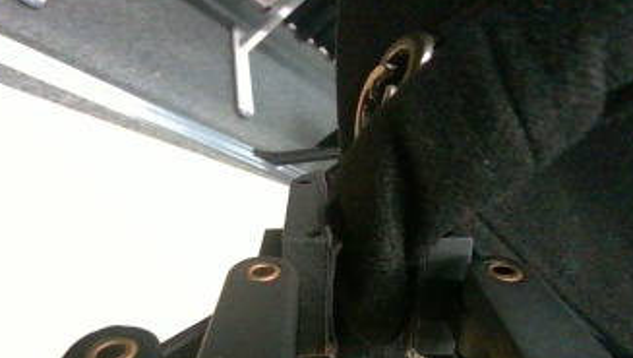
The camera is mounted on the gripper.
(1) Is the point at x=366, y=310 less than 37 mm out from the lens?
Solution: no
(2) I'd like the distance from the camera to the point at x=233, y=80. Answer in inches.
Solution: 65.9
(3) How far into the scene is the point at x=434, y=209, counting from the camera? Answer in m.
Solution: 0.074
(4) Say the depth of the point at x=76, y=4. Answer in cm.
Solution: 124.8
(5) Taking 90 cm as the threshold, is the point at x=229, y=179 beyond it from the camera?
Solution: no
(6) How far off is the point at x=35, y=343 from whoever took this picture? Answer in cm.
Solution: 26.9
